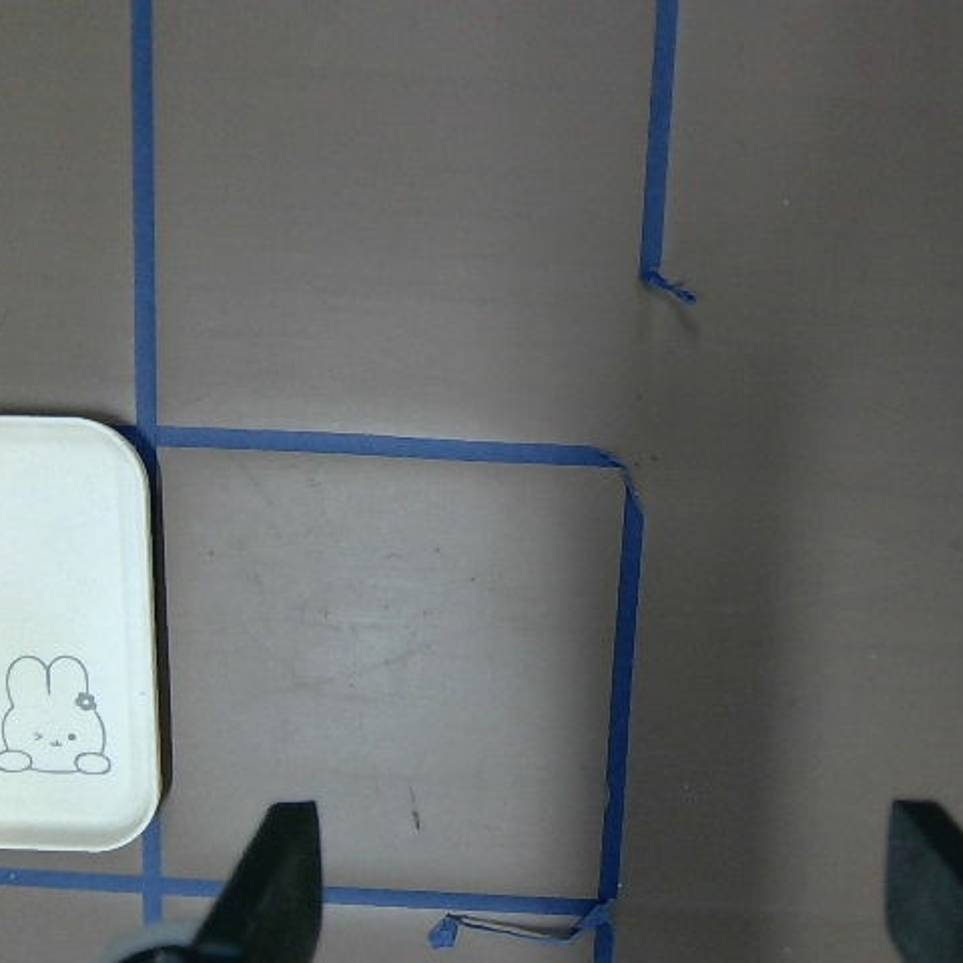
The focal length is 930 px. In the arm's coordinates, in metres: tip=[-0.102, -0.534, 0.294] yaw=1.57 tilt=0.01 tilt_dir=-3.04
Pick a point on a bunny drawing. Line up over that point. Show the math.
Bunny drawing: at (51, 727)
Going straight down, the gripper lands at: (571, 539)
Offset right in the image ≈ -0.268 m
Offset up in the image ≈ -0.093 m
Image right, in the arm's axes = (cos(yaw), sin(yaw)) = (cos(1.57), sin(1.57)) = (0.001, 1.000)
Image up, in the arm's axes = (-sin(yaw), cos(yaw)) = (-1.000, 0.001)
Move = offset right * image right + offset up * image up = -0.268 * (0.001, 1.000) + (-0.093) * (-1.000, 0.001) = (0.093, -0.268) m
New position = tip + move = (-0.102, -0.534) + (0.093, -0.268) = (-0.009, -0.802) m
Length of the move = sqrt(0.093^2 + (-0.268)^2) = 0.284 m
Lined up to begin with (within 0.02 m)? 0.284 >= 0.02, so no
